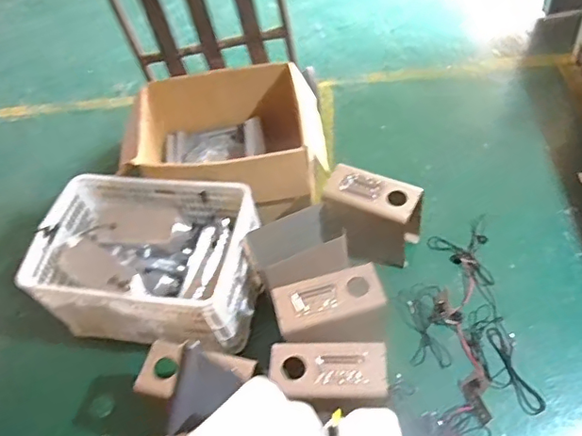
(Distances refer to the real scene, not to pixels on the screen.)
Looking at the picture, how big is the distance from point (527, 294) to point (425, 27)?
4.477 feet

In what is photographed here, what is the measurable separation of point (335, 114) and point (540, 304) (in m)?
1.065

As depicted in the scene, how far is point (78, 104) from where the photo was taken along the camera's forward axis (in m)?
2.405

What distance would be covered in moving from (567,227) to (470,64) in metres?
0.914

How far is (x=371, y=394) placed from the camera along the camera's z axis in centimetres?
119.5

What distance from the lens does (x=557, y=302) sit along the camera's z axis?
58.67 inches

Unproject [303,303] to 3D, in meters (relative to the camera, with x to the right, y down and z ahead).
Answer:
(0.033, 0.226, 1.368)

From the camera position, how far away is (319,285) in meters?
1.393

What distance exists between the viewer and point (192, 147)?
1990 millimetres

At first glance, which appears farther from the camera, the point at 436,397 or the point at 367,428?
the point at 436,397

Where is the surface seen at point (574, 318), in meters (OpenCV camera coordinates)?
(0.813, 0.289, 1.454)

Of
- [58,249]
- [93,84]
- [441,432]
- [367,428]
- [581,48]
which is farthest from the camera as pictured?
[93,84]

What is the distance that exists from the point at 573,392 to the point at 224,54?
1503 mm

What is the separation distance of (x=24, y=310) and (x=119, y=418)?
0.914 meters

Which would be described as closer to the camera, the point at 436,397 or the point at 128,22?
the point at 436,397

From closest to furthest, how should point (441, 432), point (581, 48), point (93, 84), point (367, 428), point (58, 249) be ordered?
1. point (367, 428)
2. point (441, 432)
3. point (58, 249)
4. point (581, 48)
5. point (93, 84)

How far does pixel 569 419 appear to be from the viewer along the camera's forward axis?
1.325 m

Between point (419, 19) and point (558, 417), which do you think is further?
point (419, 19)

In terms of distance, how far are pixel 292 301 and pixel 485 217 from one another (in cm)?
78.3

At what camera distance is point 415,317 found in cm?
156.0

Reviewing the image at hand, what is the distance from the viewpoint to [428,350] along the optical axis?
4.912 ft

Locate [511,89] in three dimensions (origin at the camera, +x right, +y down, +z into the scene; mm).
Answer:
(861, -499, 2028)

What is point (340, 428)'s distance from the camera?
731 mm
